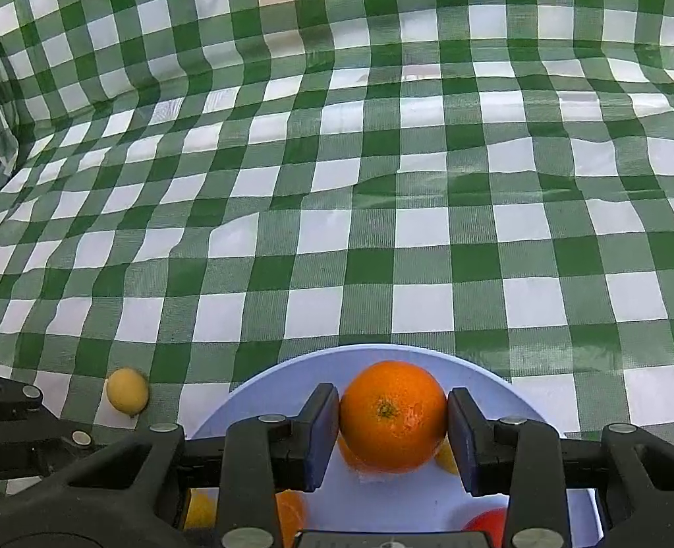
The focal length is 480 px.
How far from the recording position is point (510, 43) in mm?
384

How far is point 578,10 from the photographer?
34.8 centimetres

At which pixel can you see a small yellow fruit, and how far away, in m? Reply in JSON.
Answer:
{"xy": [128, 391], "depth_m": 0.261}

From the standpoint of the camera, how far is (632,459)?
0.230 ft

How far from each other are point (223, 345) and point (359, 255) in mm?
96

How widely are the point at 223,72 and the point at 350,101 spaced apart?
14.4 centimetres

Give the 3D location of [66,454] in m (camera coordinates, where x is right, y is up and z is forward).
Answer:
(-0.090, -0.058, 0.136)

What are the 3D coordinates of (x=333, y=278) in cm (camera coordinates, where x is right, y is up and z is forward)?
(-0.2, -0.3, 28.7)

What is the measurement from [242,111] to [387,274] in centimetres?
22.1

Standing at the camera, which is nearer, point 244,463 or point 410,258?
point 244,463

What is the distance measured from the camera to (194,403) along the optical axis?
263 millimetres

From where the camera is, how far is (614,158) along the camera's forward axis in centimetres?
29.6

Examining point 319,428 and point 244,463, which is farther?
point 319,428

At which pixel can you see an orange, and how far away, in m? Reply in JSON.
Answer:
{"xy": [393, 415], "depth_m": 0.128}

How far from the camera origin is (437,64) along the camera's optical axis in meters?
0.391

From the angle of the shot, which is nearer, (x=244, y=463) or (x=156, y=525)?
(x=156, y=525)

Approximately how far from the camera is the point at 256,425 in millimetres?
97

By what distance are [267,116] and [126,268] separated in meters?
0.168

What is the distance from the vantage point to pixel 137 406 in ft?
0.860
